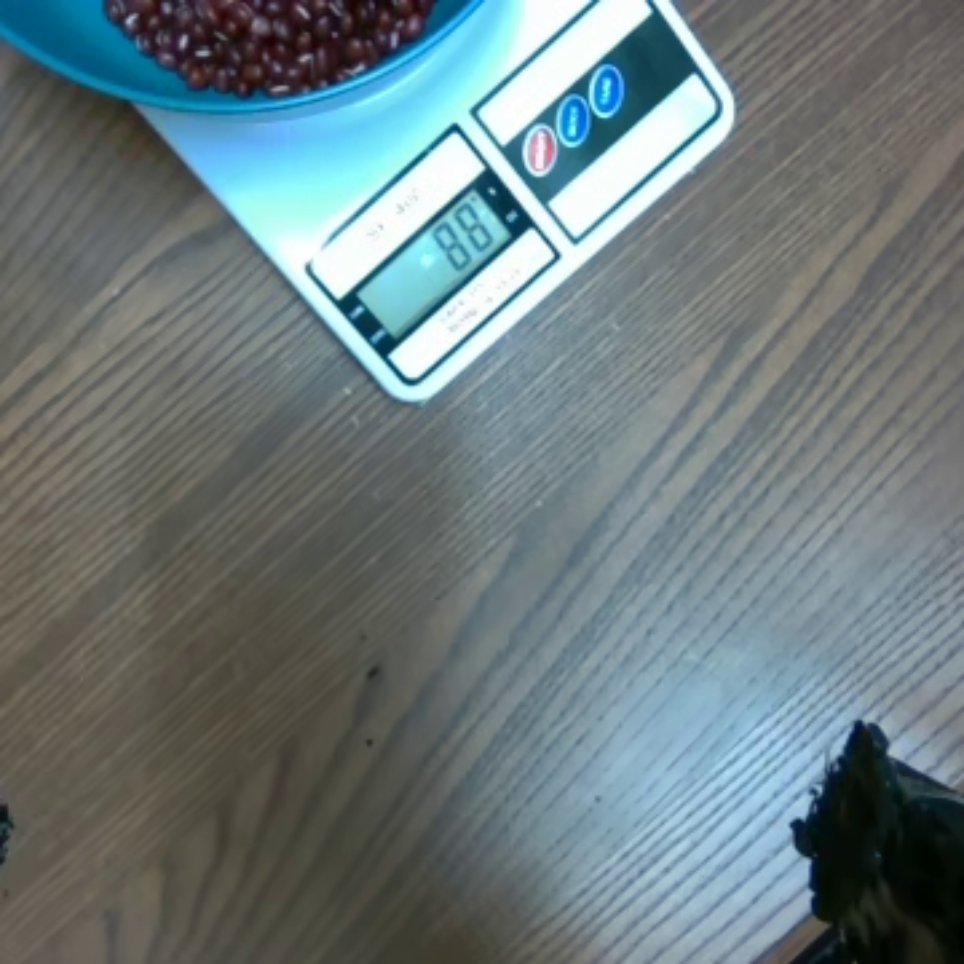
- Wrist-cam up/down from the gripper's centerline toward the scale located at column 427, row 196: Up.
